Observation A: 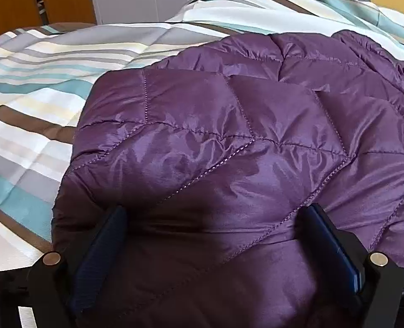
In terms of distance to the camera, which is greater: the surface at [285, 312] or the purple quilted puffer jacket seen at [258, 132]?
purple quilted puffer jacket seen at [258, 132]
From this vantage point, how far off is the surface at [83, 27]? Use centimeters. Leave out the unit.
33.9
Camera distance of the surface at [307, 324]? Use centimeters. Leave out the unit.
8.5
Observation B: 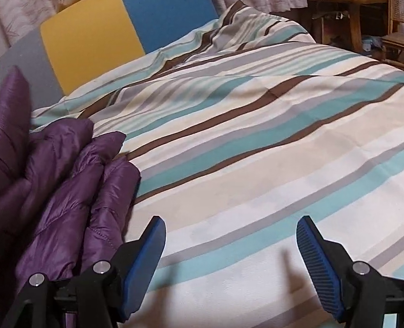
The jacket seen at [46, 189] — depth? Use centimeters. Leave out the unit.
17.3
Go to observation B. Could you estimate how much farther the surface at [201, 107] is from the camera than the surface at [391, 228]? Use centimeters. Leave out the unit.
20.9
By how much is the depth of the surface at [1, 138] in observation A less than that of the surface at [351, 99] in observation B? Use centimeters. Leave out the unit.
4.3
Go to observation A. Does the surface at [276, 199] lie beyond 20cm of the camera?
no
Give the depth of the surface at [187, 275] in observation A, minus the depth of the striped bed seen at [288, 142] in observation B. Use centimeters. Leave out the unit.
-12.0
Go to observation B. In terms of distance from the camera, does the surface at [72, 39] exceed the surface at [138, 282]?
yes
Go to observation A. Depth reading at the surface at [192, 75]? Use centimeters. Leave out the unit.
15.6
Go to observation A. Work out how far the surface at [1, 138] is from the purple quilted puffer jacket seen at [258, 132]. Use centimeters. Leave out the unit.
23.3
